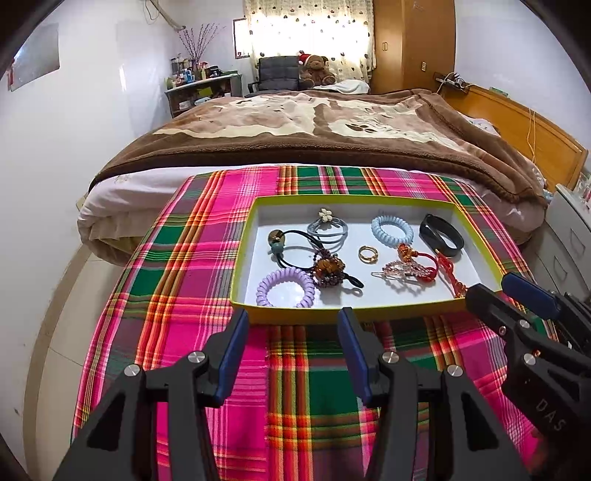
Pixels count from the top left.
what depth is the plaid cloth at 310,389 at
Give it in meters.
Depth: 0.149m.

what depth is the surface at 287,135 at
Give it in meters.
Depth: 0.643m.

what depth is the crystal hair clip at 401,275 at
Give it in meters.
Depth: 0.214m.

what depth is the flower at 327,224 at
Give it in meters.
Depth: 0.272m.

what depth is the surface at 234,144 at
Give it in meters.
Depth: 0.498m.

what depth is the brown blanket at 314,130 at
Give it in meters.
Depth: 0.698m.

